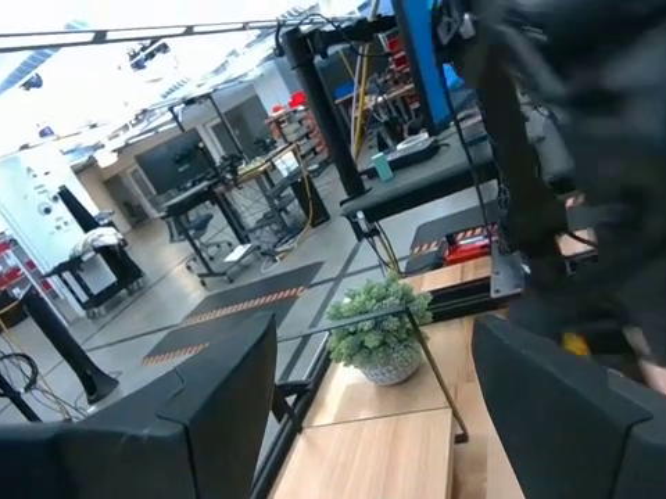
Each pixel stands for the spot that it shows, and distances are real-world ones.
Euclidean pixel (226, 162)–pixel (176, 273):
1.57 metres
distant one of pixel (303, 300), pixel (239, 234):
Pixel (239, 234)
pixel (239, 234)–pixel (43, 20) distance:
2.47 metres
depth to pixel (226, 162):
4.93 metres
pixel (176, 273) camera range:
5.51 metres
